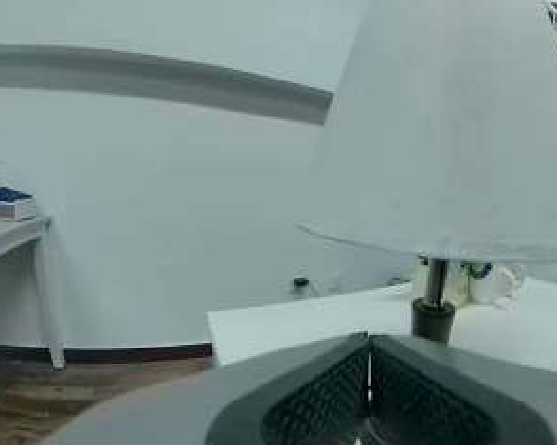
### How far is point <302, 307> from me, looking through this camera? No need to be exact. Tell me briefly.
Somewhere near 0.5 m.

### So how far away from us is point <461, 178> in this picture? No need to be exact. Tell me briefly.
0.1 m from the camera.

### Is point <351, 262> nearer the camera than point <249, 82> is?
No

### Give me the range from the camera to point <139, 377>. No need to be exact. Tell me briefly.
Its depth is about 1.4 m.

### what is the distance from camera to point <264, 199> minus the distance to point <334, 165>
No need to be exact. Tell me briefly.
My estimate is 1.4 m.

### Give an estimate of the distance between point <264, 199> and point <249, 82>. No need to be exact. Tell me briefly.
Just about 0.6 m.

